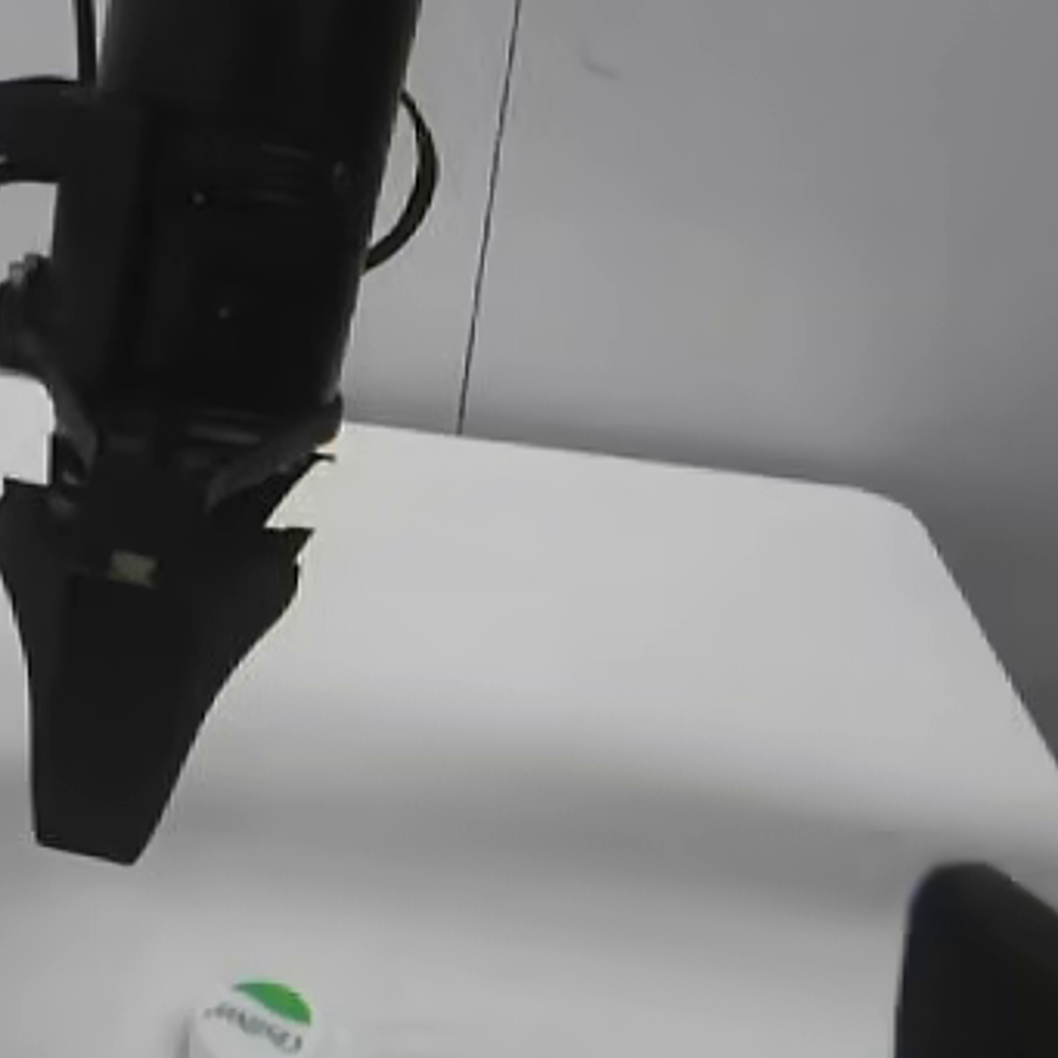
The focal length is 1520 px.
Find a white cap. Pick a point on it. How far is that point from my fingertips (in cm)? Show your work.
Where the fingertips would meet: at (400, 983), depth ≈ 12.0 cm
White cap: at (259, 1034), depth ≈ 36.6 cm
Forward = object depth - fingertip depth = 36.6 - 12.0 = 24.6 cm
Right of the fingertips ≈ -2.8 cm
Down from the fingertips ≈ 8.5 cm
Distance = sqrt(forward^2 + right^2 + down^2) = sqrt(24.6^2 + (-2.8)^2 + 8.5^2) = 26.2 cm
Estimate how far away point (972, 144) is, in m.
0.667
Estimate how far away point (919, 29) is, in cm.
64.8
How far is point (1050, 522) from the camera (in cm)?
73.8
